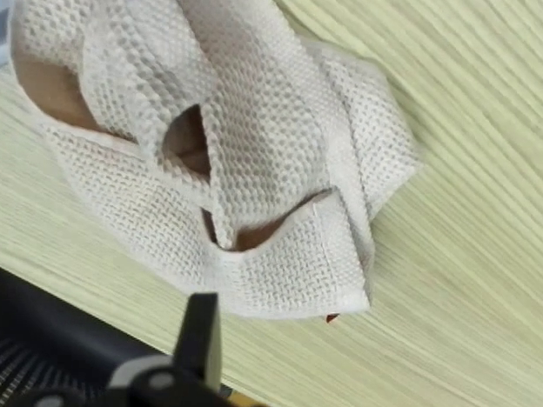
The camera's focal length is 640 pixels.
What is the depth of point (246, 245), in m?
0.329
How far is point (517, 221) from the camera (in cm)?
40.3
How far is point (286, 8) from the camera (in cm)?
32.0
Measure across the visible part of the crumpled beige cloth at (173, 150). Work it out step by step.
Real size ≈ 15.4 cm
Opposite edges: (108, 228), (284, 18)
Size in pixels = √((284 - 108)² + (228 - 18)²) = 274 px
